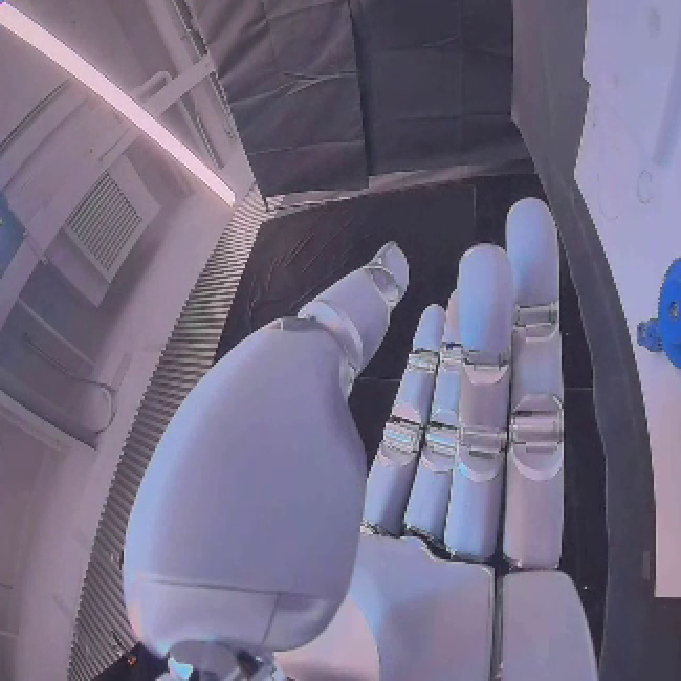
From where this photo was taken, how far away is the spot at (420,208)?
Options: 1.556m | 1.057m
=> 1.057m
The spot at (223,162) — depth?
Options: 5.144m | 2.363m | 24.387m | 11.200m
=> 2.363m
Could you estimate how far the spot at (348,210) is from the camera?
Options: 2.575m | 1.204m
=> 1.204m
